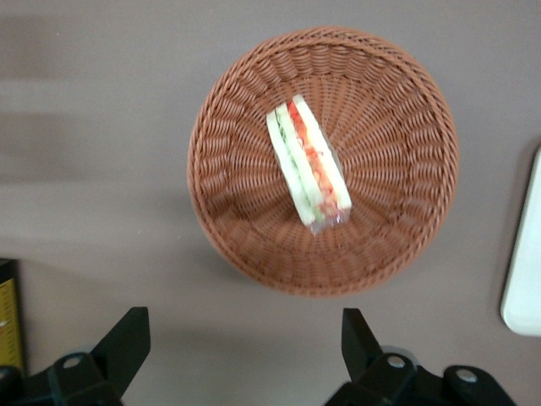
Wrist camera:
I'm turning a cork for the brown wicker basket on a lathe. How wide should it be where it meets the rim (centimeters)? 27.3cm
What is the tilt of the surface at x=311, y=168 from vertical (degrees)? 46°
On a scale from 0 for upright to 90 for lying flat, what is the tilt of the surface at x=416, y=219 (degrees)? 28°
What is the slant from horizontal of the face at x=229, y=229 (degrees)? 61°
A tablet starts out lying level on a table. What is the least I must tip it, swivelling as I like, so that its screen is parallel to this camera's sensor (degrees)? 12°
